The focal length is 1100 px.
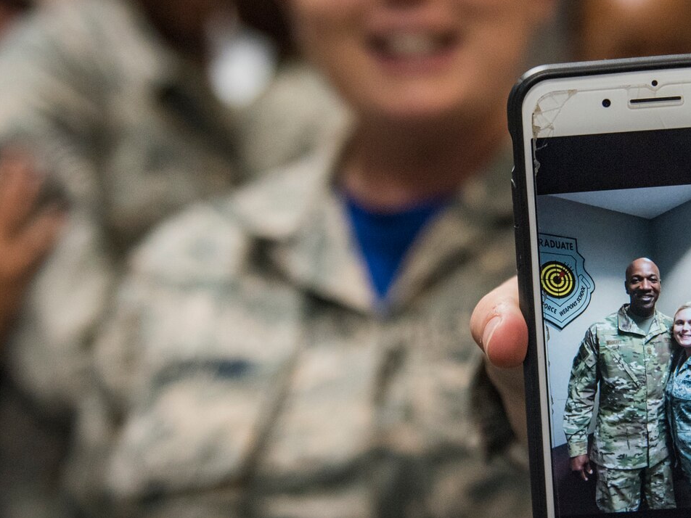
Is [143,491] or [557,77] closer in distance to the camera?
[557,77]

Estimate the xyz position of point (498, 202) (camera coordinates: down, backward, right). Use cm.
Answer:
(-3, -66, 9)

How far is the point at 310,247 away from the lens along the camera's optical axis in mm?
726

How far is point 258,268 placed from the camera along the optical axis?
0.75 metres

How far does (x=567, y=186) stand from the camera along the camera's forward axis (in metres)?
0.37

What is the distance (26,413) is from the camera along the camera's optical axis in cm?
108

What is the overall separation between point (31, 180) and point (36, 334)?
0.48ft

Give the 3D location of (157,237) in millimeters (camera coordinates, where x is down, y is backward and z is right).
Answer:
(-15, -808, -132)

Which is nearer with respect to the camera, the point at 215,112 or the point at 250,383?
the point at 250,383

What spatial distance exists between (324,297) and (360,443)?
3.8 inches

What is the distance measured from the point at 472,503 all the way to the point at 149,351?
0.84ft

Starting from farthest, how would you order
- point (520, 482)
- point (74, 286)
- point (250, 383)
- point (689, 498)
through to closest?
point (74, 286), point (250, 383), point (520, 482), point (689, 498)

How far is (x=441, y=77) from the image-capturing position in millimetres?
624

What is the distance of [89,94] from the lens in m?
1.10

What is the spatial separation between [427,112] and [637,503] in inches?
12.7

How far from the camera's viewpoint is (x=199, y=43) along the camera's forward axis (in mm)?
1195

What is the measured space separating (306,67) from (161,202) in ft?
0.99

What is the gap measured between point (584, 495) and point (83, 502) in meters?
0.51

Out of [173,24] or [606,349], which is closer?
[606,349]

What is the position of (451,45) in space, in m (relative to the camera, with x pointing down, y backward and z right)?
(-0.12, -0.62, 0.06)

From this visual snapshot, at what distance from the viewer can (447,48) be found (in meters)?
0.62

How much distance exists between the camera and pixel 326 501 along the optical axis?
26.7 inches

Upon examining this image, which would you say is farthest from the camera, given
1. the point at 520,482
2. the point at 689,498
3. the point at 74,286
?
the point at 74,286
